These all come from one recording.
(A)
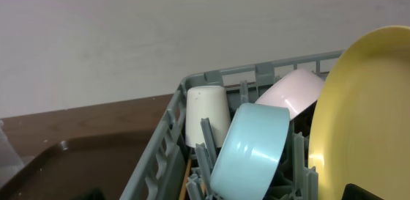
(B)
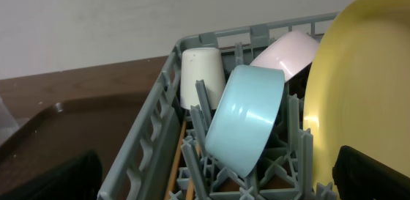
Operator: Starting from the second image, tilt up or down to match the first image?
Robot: up
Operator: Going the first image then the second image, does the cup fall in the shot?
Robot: no
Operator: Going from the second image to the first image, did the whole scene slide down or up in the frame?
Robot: down
